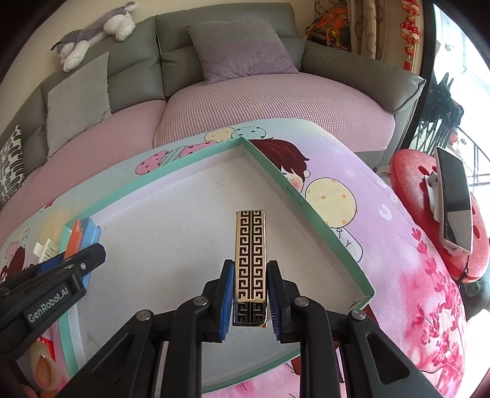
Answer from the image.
How far should the jaws open to grab the patterned bar in millimetres? Reply in plain English.
=> About 19 mm across.
How far away does the patterned bar sit from the point where this was shot in millimetres? Reply in plain English.
=> It's roughly 113 mm from the lens.
What's the 3D distance the patterned bar at [250, 260] to the cloth at [398, 245] in millimetres? Reply in plain English.
=> Roughly 161 mm.
